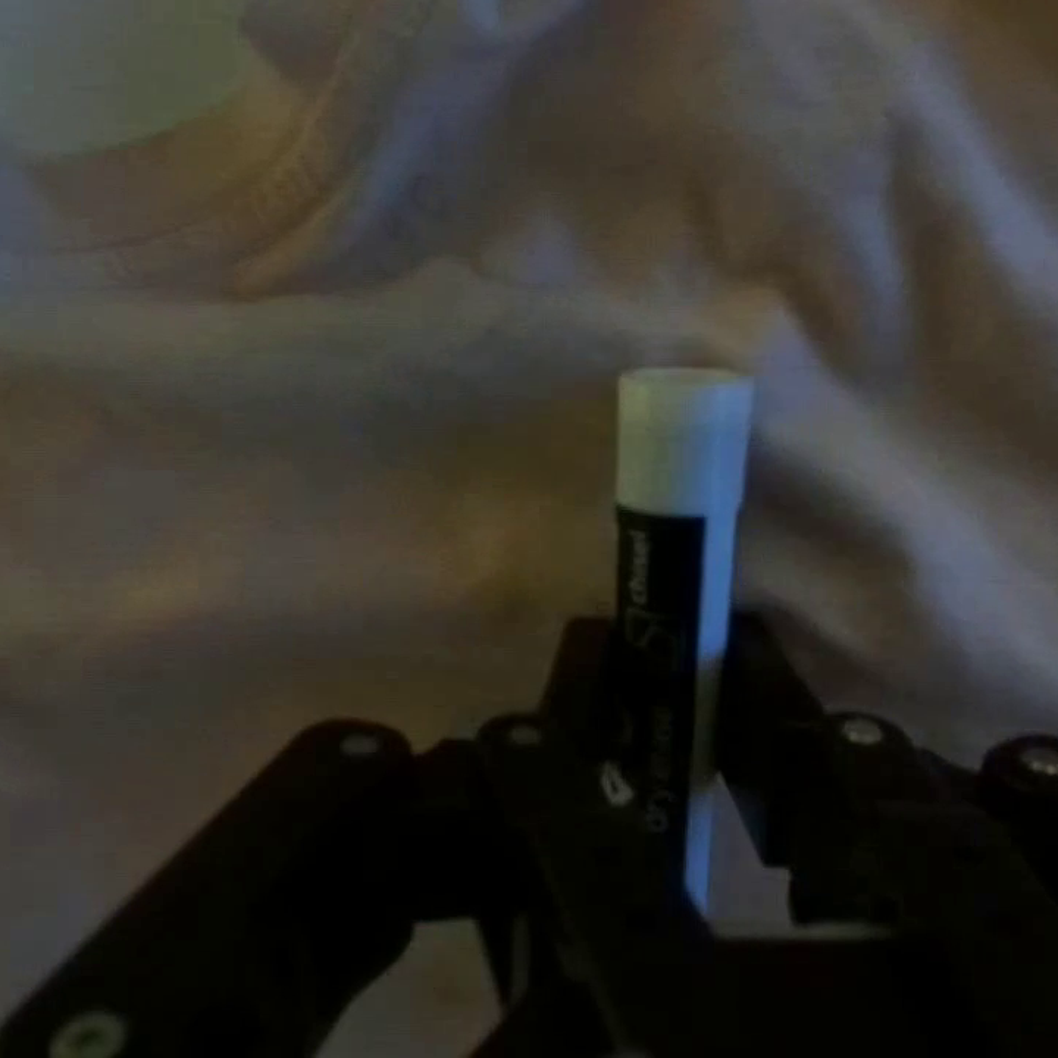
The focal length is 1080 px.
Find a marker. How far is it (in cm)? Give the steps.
Location: (682, 401)
Edge pixels: (659, 840), (686, 369)
Size in the image = sqrt((686 - 659)^2 + (840 - 369)^2) = 472 px
True size: about 7.0 cm
Depth = focal length * true size / size in the image = 1080 * 7.0 / 472 = 16.0 cm
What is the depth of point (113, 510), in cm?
19.9
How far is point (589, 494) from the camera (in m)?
0.174
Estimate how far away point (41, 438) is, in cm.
19.5
